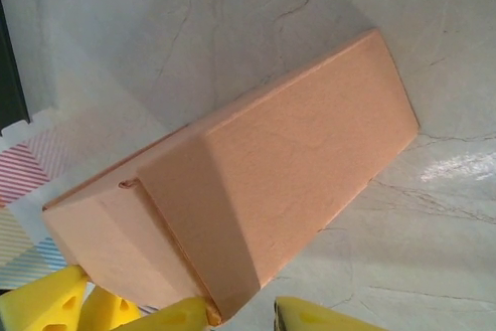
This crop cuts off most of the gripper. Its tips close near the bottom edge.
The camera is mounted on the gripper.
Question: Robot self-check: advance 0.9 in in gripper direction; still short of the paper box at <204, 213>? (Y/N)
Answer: N

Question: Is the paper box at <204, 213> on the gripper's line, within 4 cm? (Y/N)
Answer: Y

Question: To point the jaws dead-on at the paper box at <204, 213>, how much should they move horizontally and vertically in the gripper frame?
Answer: left 0.4 in, up 0.8 in

